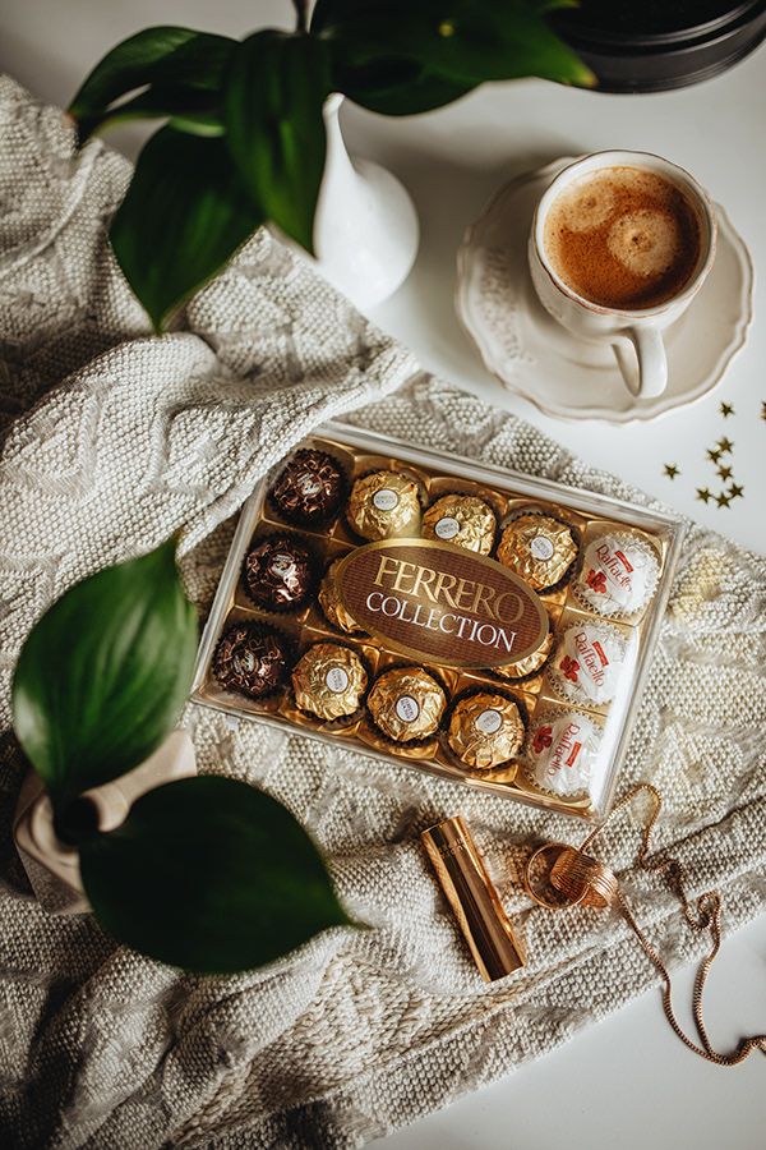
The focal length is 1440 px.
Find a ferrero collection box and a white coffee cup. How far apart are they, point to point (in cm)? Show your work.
Ferrero collection box: at (442, 616), depth: about 66.6 cm
White coffee cup: at (615, 320), depth: about 64.0 cm
Offset across the image: about 15.3 cm
Depth offset = 66.6 - 64.0 = 2.6 cm
Straight-line distance = sqrt(offset across the image^2 + depth offset^2) = sqrt(15.3^2 + 2.6^2) = 15.5 cm
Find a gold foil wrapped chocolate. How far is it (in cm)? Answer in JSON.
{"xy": [538, 550], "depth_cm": 67.4}
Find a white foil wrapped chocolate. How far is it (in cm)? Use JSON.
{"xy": [617, 574], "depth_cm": 66.8}
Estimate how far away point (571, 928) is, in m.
0.689
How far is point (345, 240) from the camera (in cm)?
68.2
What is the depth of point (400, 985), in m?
0.693
